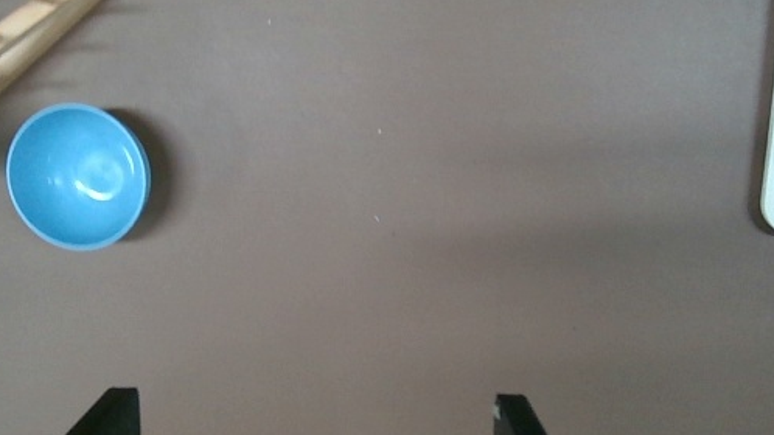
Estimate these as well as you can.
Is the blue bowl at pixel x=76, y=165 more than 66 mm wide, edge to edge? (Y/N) Y
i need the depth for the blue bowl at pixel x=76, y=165 About 58.5 cm
